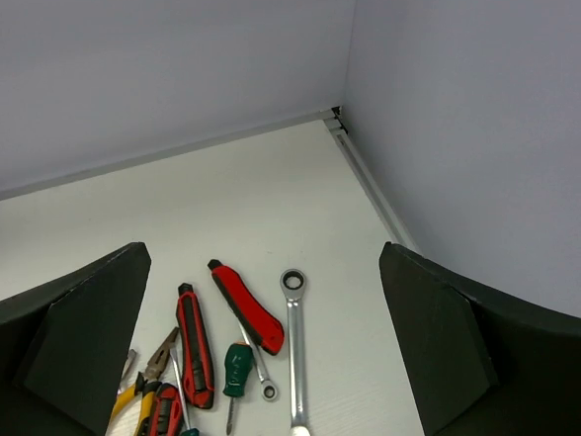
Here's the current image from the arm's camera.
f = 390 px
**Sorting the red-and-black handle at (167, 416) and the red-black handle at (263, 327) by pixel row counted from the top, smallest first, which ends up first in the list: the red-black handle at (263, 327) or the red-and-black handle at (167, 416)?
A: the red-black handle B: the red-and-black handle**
A: the red-black handle

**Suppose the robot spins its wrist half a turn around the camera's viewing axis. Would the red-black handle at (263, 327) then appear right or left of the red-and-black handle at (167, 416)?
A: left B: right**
A: left

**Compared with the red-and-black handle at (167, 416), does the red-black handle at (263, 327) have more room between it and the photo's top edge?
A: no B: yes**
A: no

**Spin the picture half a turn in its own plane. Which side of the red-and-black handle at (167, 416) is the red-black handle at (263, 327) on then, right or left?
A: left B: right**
A: left

